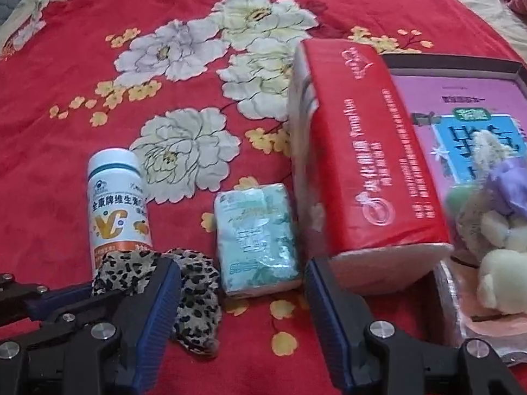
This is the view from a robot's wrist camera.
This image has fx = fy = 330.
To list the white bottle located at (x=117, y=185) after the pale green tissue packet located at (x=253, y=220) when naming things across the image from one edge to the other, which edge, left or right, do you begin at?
right
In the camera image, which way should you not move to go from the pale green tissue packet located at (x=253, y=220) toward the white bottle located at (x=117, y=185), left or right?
right
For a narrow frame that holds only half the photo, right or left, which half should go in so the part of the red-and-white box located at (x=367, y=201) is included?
right
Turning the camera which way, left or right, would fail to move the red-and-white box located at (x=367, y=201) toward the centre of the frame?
left
